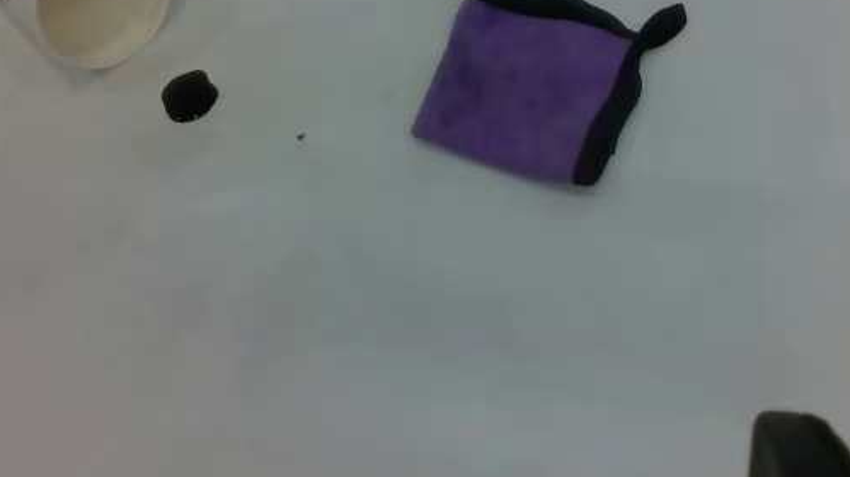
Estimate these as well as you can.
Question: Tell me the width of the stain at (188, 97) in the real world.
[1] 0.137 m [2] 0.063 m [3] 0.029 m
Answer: 3

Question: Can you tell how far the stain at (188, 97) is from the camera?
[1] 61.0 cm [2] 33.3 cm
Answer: 1

